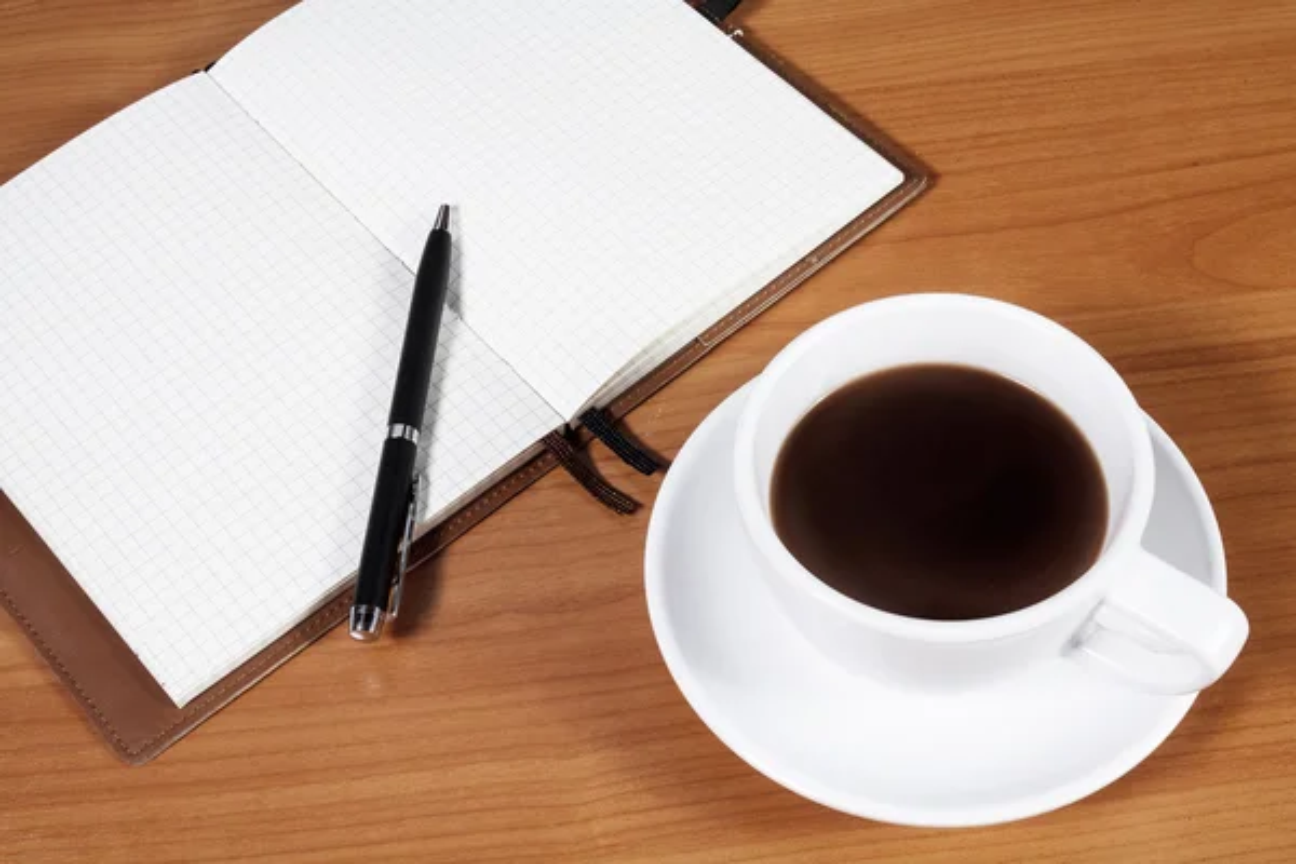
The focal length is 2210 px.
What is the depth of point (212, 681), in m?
0.59
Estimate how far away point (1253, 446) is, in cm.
61.2
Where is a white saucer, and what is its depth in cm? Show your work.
Pixel: (867, 716)
Edges: (655, 621), (1169, 733)
Size in pixels = √((1169 − 655)² + (733 − 621)²) = 526 px
True size ≈ 13.2 cm
Depth = focal length × true size ÷ size in pixels = 2210 × 13.2 ÷ 526 = 55.5 cm
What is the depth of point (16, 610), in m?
0.61
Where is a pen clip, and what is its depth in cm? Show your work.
Pixel: (405, 549)
Edges: (392, 616), (417, 476)
Size in pixels = √((417 − 392)² + (616 − 476)²) = 142 px
True size ≈ 3.9 cm
Depth = focal length × true size ÷ size in pixels = 2210 × 3.9 ÷ 142 = 60.7 cm
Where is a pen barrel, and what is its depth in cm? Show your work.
Pixel: (422, 333)
Edges: (405, 422), (441, 232)
Size in pixels = √((441 − 405)² + (422 − 232)²) = 193 px
True size ≈ 5.6 cm
Depth = focal length × true size ÷ size in pixels = 2210 × 5.6 ÷ 193 = 64.1 cm
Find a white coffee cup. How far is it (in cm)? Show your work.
Pixel: (1076, 618)
Edges: (778, 355), (1219, 675)
Size in pixels = √((1219 − 778)² + (675 − 355)²) = 545 px
True size ≈ 13.1 cm
Depth = focal length × true size ÷ size in pixels = 2210 × 13.1 ÷ 545 = 53.1 cm
